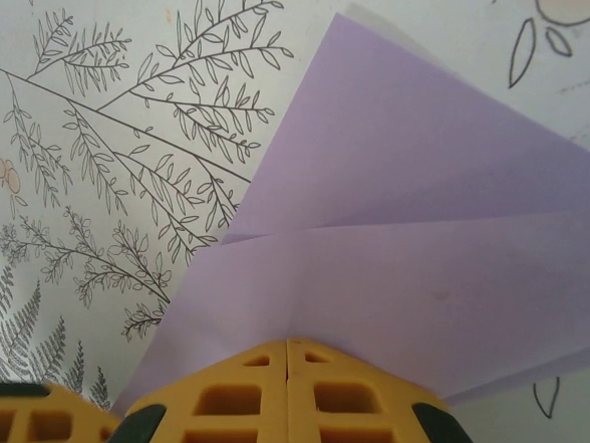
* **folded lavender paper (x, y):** (415, 226)
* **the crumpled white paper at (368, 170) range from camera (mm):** crumpled white paper not found
